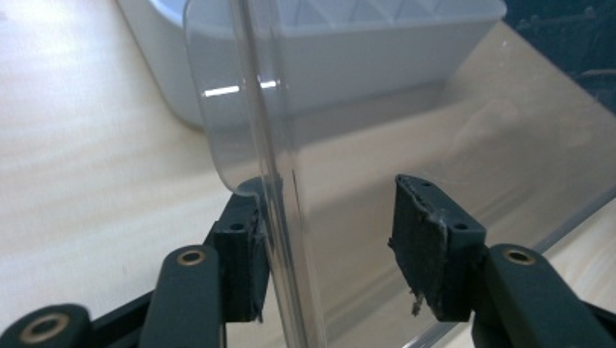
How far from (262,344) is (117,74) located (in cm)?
20.1

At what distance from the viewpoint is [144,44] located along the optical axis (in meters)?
0.22

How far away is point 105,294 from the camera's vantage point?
0.498 feet

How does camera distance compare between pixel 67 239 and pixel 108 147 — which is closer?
pixel 67 239

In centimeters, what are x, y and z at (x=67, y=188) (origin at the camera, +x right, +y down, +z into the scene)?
(-12.9, 0.8, 17.4)

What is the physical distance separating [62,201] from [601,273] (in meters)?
0.39

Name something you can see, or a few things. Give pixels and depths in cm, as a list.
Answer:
- box (327, 58): 21.4 cm

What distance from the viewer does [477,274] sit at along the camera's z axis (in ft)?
0.23

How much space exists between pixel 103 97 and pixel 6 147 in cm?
6.0

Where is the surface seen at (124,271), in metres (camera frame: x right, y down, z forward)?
(-0.090, 0.048, 0.160)

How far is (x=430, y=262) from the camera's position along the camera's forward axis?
0.07 metres

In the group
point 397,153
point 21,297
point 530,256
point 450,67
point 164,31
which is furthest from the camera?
point 450,67

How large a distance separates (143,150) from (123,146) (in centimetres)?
1.1

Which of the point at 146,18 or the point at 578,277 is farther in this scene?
the point at 578,277

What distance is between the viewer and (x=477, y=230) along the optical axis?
6.8 cm

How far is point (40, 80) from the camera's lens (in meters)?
0.21

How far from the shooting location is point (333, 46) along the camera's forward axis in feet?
0.71

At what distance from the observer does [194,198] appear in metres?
0.19
